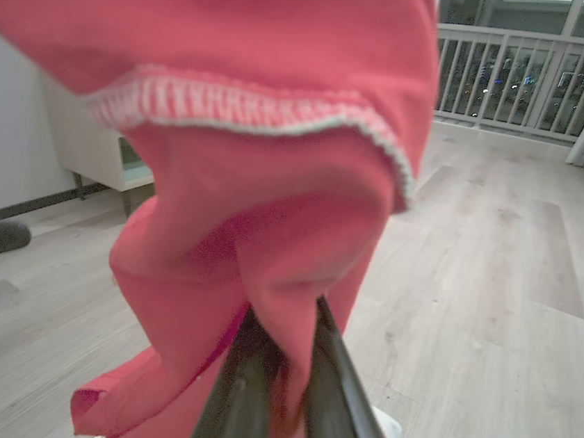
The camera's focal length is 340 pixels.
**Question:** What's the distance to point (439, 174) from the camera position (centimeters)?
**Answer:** 239.8 cm

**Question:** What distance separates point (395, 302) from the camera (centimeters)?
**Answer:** 106.1 cm

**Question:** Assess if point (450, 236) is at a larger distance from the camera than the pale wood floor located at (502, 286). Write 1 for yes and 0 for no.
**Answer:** 1

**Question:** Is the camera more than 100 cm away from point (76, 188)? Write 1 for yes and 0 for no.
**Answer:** 1

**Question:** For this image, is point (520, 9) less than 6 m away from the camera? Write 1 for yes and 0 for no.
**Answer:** 1

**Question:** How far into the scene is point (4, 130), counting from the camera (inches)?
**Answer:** 47.0 in

